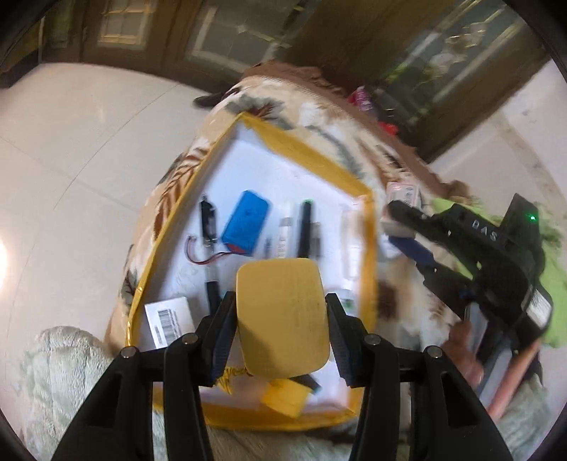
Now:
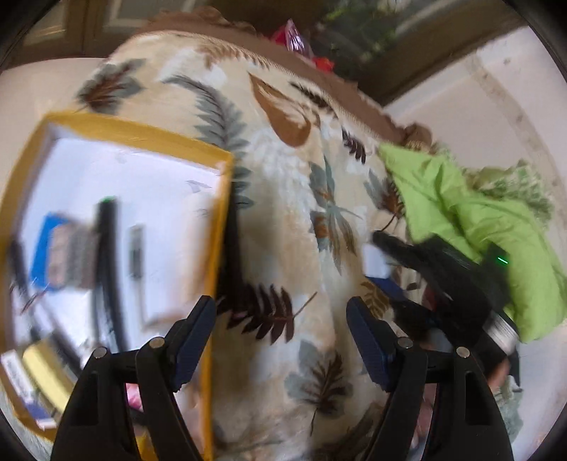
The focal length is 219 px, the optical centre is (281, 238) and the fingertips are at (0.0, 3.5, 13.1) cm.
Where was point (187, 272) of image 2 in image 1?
[351, 261]
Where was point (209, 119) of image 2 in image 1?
[345, 165]
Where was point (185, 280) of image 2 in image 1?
[349, 265]
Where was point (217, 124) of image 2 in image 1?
[350, 170]
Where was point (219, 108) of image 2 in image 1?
[348, 158]
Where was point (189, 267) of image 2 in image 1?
[352, 258]
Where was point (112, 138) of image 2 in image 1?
[295, 157]
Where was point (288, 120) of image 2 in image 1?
[384, 174]
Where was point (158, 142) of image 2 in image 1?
[328, 172]
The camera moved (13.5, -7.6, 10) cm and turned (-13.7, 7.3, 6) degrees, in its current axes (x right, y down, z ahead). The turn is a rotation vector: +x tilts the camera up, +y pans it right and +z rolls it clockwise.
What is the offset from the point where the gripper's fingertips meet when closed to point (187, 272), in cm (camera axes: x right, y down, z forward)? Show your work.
Match in image 1: (351, 261)
Lens distortion: too large to triangulate
Depth ~ 17.5 cm
Right of the camera ~ -8.2 cm
Down from the camera ~ 2.9 cm
Offset = (right, down, depth) - fingertips = (-8.2, 2.9, 17.5) - (0.0, 3.5, 13.1) = (-8.2, -0.6, 4.4) cm
If I closed now, would that point be between the fingertips? no
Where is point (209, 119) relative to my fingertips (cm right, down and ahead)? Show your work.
Match in image 1: (345, 165)
Lens distortion: too large to triangulate
Depth ~ 22.1 cm
Right of the camera ~ -8.6 cm
Down from the camera ~ -14.2 cm
Offset = (right, down, depth) - fingertips = (-8.6, -14.2, 22.1) - (0.0, 3.5, 13.1) = (-8.6, -17.7, 9.0) cm
If I closed now, would that point be between the fingertips? no
